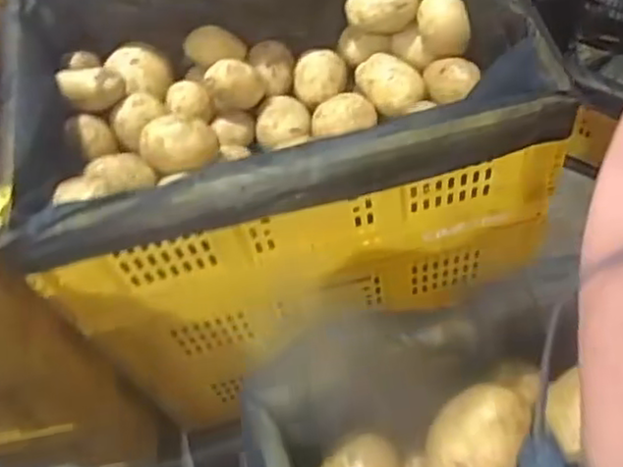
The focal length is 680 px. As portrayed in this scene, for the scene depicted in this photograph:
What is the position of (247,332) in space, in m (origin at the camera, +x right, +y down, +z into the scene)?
(-0.091, 0.141, 1.018)

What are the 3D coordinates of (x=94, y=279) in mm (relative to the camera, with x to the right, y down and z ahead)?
(-236, 48, 780)

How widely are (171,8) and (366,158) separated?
412 millimetres

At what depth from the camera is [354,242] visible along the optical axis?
32.75 inches

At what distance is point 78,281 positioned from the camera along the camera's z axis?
767mm

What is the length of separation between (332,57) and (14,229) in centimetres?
49.3

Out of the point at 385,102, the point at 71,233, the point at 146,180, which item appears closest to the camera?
the point at 71,233

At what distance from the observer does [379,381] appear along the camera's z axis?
573 millimetres

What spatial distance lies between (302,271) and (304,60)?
12.35 inches

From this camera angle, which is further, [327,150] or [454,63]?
[454,63]

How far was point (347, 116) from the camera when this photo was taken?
0.93 meters

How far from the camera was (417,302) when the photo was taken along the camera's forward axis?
39.18 inches

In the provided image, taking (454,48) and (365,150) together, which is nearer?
(365,150)

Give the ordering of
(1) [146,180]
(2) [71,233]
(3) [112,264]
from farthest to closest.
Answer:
(1) [146,180], (3) [112,264], (2) [71,233]

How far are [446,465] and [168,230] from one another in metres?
0.35

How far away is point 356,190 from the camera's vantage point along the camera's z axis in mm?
706

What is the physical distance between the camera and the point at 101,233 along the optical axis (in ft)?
2.24

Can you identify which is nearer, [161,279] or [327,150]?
[327,150]

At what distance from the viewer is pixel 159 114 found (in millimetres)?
903

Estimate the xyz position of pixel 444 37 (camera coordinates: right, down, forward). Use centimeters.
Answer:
(18.4, -27.1, 91.1)

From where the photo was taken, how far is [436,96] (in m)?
0.92

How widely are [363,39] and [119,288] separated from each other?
0.48 meters

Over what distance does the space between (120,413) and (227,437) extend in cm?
24.6
